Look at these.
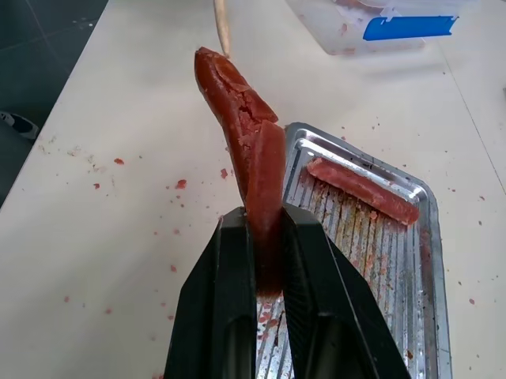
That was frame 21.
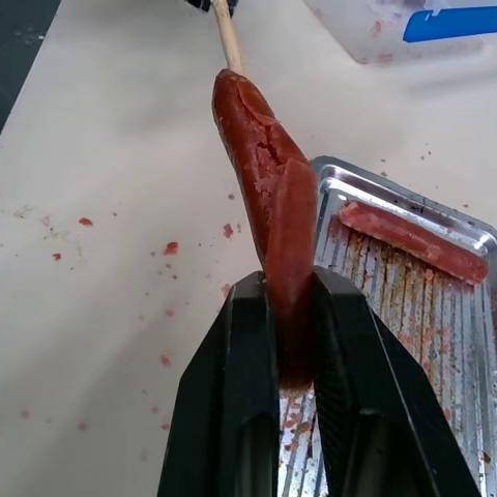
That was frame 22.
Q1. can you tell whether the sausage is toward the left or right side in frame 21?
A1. right

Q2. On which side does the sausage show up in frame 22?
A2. right

